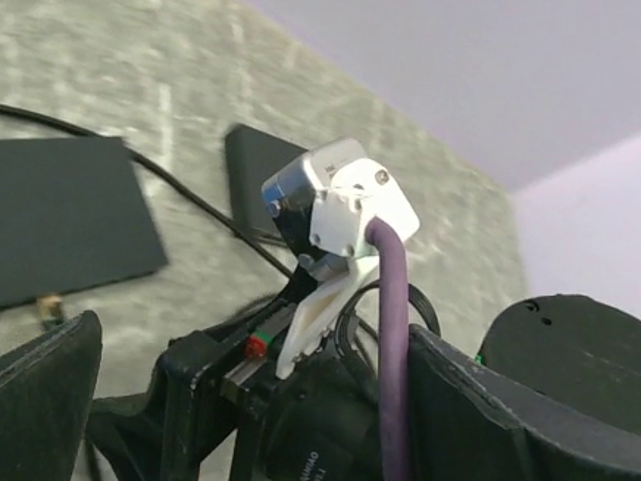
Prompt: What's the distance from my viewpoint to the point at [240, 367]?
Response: approximately 19.6 cm

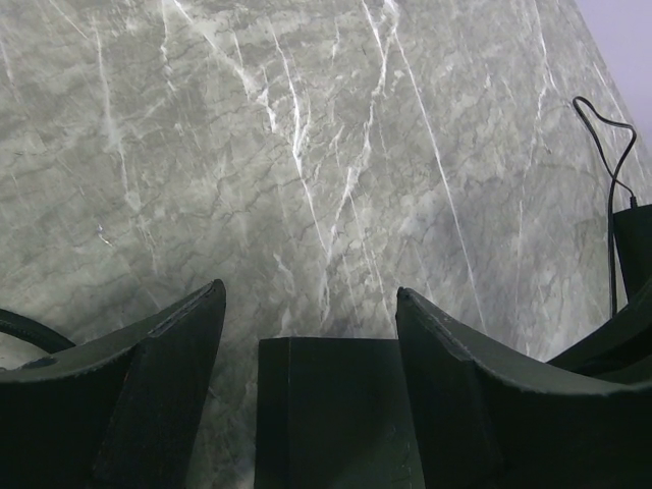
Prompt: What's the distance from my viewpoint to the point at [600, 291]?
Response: approximately 33.8 cm

